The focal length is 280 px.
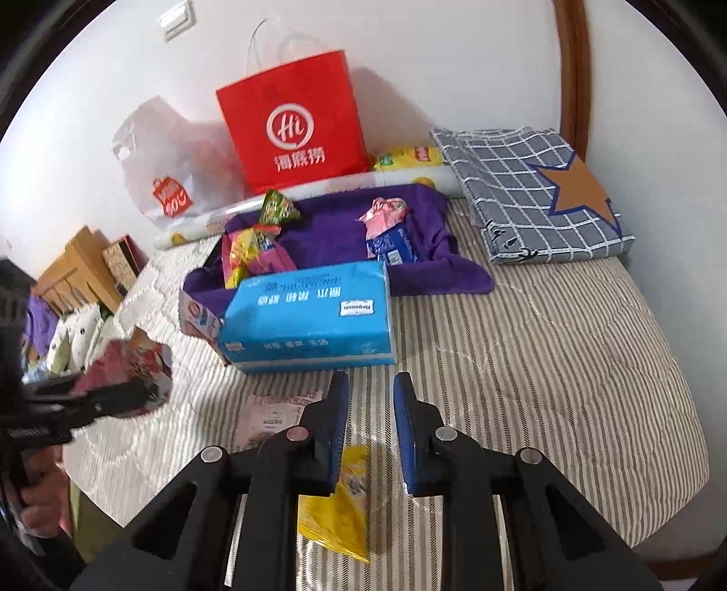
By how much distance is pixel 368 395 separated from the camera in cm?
23.0

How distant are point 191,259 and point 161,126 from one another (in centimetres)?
27.3

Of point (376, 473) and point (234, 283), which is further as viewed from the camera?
point (234, 283)

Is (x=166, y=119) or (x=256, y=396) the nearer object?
(x=256, y=396)

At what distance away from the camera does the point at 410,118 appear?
0.468 m

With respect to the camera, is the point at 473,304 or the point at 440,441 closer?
the point at 440,441

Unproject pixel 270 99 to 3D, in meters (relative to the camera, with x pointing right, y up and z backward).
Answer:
(-0.161, 0.343, -0.343)

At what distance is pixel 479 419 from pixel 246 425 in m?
0.194

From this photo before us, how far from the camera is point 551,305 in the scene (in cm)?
25.9

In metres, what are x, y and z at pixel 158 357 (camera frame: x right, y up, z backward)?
(-0.136, -0.032, -0.142)

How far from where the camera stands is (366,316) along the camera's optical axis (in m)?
0.215

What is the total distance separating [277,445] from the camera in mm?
72

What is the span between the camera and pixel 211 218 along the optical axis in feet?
1.484

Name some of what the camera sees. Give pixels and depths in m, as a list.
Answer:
- paper slip (273,418): 0.205 m
- yellow snack packet (341,505): 0.149 m
- blue tissue pack (309,314): 0.223 m
- red paper bag (296,123): 0.380 m
- folded checked cloth (532,191): 0.346 m
- white plastic bag (173,159): 0.367 m

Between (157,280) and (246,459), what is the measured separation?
52.9cm

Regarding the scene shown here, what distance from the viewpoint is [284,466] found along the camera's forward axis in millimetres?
65

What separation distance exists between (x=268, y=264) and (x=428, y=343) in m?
0.206

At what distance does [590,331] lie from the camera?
229 mm
